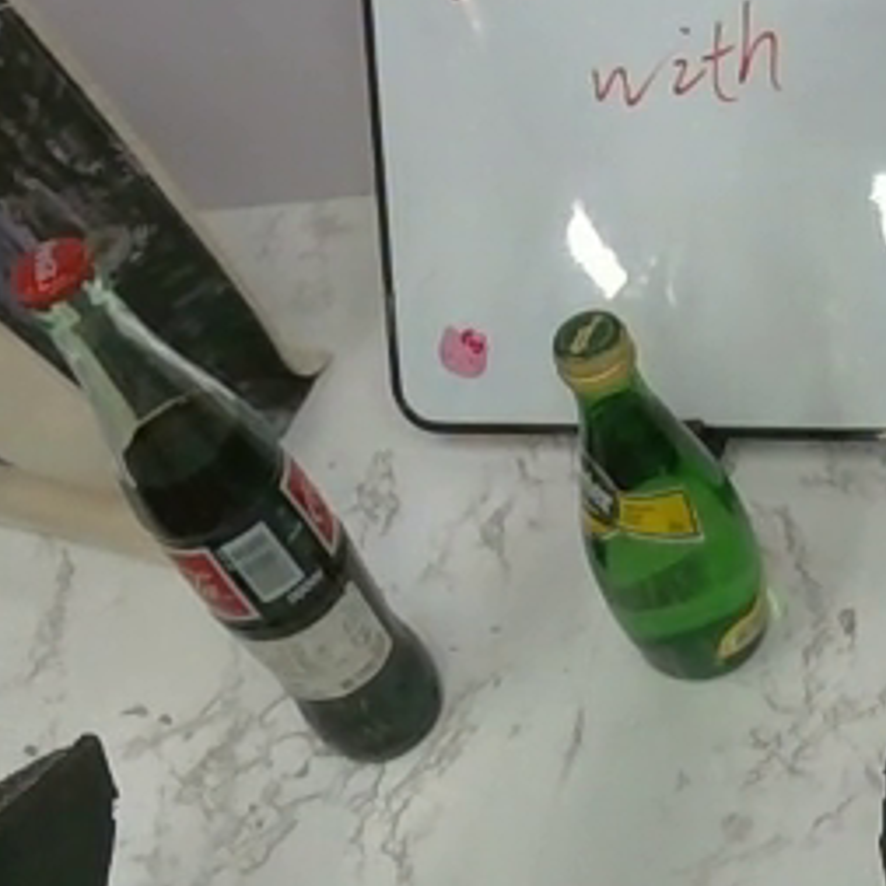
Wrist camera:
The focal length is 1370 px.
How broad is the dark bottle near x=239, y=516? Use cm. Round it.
6 centimetres
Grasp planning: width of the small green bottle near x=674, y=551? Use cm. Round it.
6 centimetres
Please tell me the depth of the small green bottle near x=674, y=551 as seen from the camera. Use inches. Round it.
21 inches
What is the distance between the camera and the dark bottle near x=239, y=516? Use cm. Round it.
50 centimetres
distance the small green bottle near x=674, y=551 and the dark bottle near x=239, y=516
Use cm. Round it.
17 centimetres
